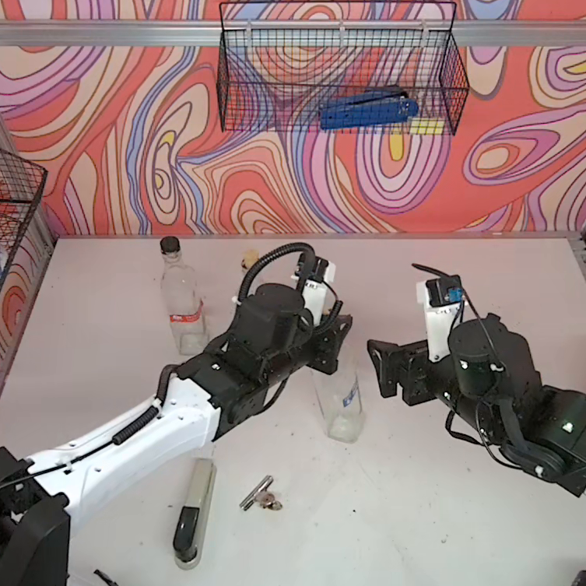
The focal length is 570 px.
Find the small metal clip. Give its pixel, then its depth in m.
(260, 493), 0.873 m
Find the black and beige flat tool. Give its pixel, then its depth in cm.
(189, 533), 79.6 cm
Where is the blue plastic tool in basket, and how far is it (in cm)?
(395, 104), 87.9 cm
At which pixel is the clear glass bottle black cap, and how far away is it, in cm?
(177, 278), 89.0 cm
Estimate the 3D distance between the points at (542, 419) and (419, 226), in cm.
76.2
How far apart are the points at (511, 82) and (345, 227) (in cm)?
43.6
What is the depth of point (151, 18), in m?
0.912
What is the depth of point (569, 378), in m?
1.034
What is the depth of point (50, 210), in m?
1.211
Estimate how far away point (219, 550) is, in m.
0.841
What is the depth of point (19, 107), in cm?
101.8
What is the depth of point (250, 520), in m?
0.854
